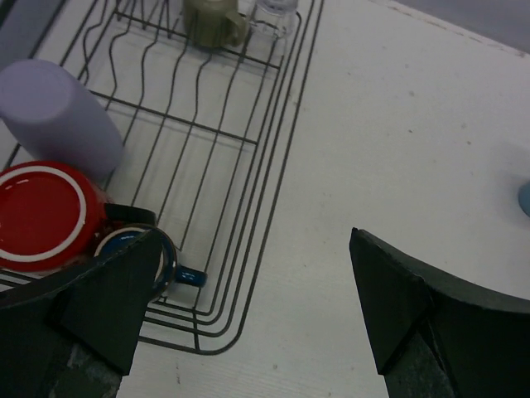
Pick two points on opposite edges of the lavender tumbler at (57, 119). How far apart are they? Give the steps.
Physical span ≈ 6.6 cm
Opposite edges: (27, 150), (86, 90)
Span in pixels = √((86 - 27)² + (150 - 90)²) = 84 px
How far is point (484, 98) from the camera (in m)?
0.487
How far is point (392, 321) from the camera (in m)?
0.102
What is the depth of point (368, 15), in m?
0.485
